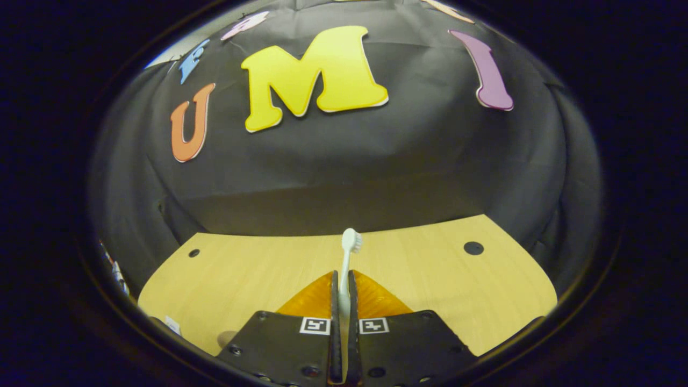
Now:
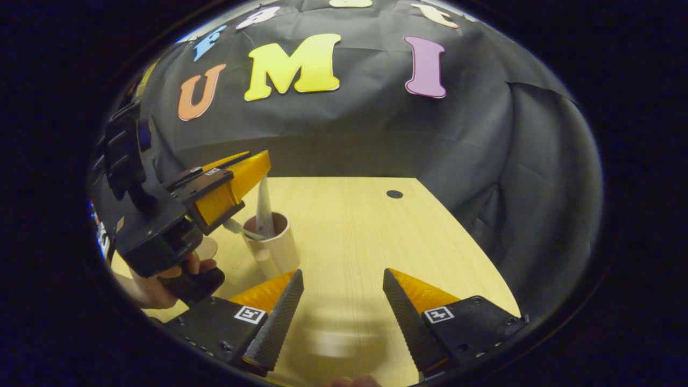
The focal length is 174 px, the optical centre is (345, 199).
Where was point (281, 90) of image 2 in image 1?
[298, 111]
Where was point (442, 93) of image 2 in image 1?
[510, 104]
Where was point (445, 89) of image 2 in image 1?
[511, 98]
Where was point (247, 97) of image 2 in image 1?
[249, 126]
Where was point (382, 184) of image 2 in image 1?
[455, 235]
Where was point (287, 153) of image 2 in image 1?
[320, 210]
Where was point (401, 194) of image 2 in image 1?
[481, 247]
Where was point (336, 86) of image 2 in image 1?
[384, 99]
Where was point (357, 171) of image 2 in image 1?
[422, 220]
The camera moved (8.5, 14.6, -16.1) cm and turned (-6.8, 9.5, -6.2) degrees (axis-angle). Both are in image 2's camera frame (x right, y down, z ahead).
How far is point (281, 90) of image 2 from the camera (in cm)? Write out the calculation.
Same point in image 1: (298, 111)
Lens distortion: too large to triangulate
Depth: about 44.0 cm
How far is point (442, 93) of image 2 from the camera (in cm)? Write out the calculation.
Same point in image 1: (510, 104)
Lens distortion: too large to triangulate
Depth: about 40.2 cm
